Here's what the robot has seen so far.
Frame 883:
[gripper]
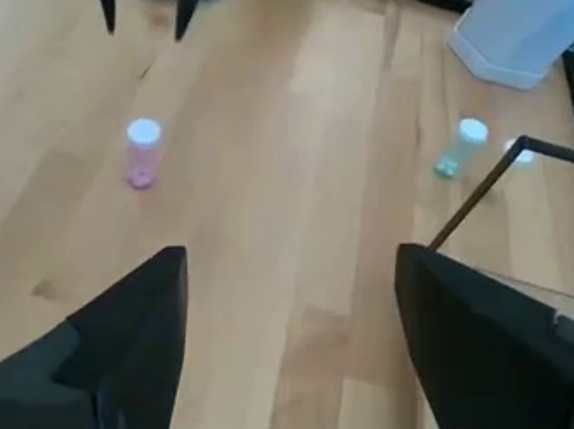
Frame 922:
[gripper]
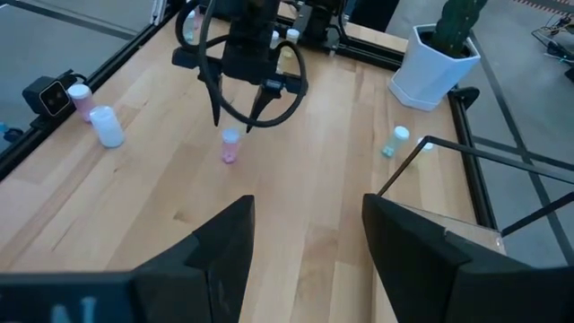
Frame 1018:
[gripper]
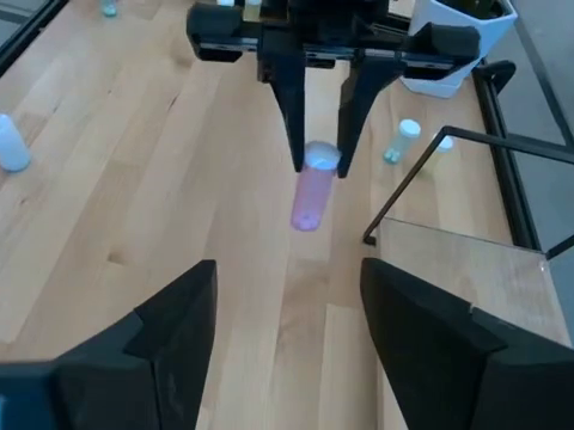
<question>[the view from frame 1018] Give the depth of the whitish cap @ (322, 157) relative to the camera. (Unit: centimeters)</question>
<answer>25.8cm</answer>
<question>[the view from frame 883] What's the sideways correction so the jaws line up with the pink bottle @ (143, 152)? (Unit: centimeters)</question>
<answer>left: 9.3cm</answer>
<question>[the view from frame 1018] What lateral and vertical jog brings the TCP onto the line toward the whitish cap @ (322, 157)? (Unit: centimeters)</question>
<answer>right: 3.1cm, up: 0.0cm</answer>
